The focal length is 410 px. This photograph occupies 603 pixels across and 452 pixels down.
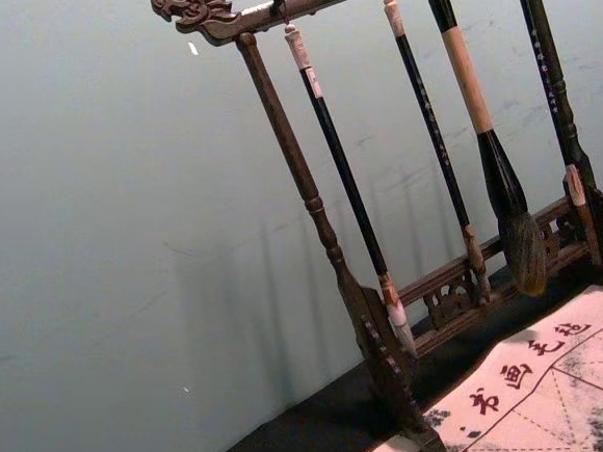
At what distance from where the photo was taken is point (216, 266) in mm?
320

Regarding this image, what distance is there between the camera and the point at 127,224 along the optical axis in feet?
0.960

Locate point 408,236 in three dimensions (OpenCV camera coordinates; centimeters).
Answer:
(9.4, 0.9, 36.2)

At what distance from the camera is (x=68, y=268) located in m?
0.283

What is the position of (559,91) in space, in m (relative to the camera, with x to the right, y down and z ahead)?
(0.170, -0.088, 0.265)

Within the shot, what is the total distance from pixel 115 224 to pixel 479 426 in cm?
26.2

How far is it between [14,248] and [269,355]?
0.649ft

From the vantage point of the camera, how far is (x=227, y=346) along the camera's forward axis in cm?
32.4

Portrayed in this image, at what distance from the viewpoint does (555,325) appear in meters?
0.255

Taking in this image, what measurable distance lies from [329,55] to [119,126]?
6.67 inches

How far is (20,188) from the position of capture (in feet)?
0.887

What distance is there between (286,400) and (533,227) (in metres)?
0.228

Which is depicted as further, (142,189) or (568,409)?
(142,189)

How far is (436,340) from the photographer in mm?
250

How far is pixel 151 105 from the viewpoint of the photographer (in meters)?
0.291

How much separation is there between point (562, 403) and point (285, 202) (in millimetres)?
223

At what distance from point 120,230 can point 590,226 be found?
327mm

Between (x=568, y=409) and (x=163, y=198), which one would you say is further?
(x=163, y=198)

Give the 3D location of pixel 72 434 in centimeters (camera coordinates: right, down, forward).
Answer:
(-16.5, 15.1, 29.4)

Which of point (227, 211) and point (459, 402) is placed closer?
point (459, 402)

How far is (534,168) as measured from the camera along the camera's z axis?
16.04 inches
